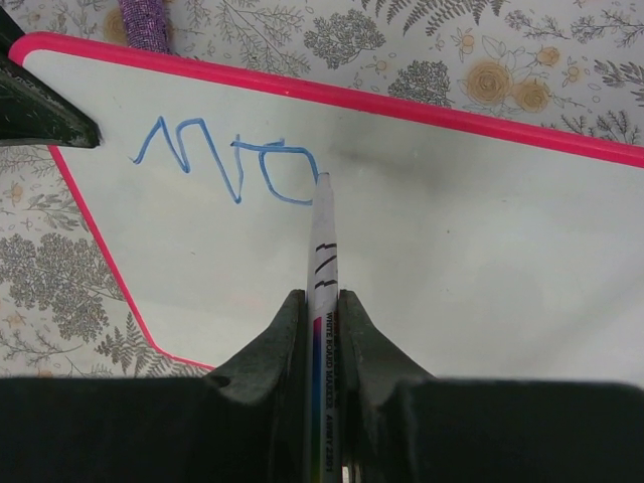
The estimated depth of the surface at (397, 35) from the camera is 0.40 metres.
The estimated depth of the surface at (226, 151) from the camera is 0.19 metres.
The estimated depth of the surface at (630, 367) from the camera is 0.24 metres.
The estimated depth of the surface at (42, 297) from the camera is 0.44 metres.
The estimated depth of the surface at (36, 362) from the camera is 0.44 metres.
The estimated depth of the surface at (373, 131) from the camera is 0.16 metres.
